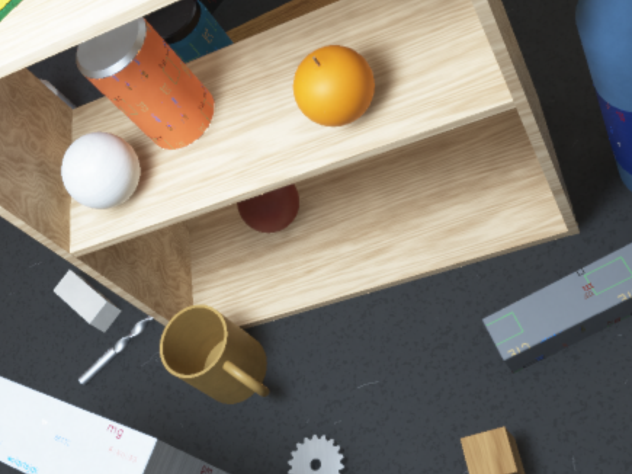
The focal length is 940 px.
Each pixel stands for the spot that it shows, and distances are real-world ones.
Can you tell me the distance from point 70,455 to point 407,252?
41.4cm

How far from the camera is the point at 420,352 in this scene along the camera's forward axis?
0.903m

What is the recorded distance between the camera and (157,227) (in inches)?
31.26

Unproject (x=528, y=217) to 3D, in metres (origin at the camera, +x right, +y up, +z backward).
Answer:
(0.201, 0.019, -0.909)

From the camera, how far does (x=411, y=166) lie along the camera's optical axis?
98.4cm

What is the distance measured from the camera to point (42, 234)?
781mm

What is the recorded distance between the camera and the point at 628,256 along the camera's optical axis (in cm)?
82.4

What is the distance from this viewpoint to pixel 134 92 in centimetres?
73.5

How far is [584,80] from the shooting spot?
37.74 inches

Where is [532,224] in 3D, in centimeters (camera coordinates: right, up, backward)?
(20.3, 1.2, -90.4)

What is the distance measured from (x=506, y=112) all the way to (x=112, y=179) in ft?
1.380

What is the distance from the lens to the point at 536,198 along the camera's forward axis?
2.997 feet

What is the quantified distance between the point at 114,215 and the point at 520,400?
39.4cm
